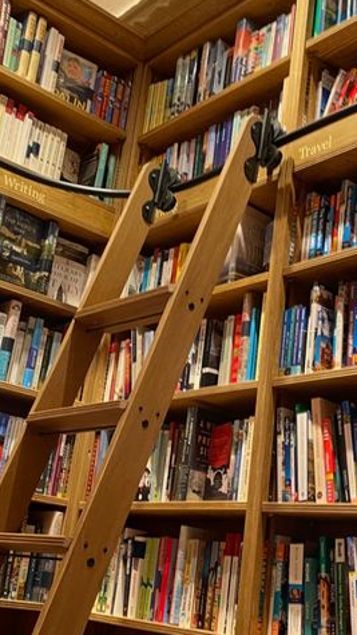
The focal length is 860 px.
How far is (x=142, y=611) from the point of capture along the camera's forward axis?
2376 millimetres

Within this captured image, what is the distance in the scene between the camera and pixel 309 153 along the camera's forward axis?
2.32 meters

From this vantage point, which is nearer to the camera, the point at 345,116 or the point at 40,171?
the point at 345,116

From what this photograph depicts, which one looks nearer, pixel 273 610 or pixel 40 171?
pixel 273 610

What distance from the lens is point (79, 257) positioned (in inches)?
121

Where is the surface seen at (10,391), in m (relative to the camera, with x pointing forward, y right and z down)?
(2.69, -0.52, 0.23)

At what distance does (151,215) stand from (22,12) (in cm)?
115

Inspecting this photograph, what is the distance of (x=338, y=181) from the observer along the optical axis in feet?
7.72

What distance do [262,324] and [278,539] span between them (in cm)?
55

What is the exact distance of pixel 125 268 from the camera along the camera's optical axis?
223 centimetres

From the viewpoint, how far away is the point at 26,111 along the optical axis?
2.96 m

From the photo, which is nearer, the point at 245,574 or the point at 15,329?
the point at 245,574

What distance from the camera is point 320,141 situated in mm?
2309

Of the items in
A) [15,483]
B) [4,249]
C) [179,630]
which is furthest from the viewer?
[4,249]

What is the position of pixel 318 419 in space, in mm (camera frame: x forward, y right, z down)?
(2058, 334, 242)

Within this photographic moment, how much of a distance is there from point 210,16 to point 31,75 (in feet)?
2.10

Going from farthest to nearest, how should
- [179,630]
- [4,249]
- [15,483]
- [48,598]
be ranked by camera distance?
[4,249] > [179,630] > [15,483] > [48,598]

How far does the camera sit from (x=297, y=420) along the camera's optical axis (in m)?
2.11

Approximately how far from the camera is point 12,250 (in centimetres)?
276

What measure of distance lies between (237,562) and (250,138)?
1064mm

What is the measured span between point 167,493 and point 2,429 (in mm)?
608

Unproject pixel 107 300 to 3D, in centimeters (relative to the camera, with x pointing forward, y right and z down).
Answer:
(217, -18, -4)

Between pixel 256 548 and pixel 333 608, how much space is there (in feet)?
0.75
